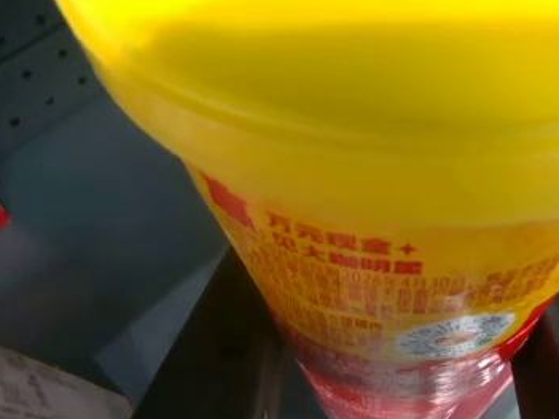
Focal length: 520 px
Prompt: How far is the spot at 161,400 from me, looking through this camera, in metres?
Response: 0.071 m

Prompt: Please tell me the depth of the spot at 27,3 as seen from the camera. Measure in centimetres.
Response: 32.2 cm

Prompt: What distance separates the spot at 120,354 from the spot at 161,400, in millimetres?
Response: 235 mm

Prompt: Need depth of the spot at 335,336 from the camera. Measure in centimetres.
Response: 7.0 cm

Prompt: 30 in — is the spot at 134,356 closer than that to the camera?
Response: Yes

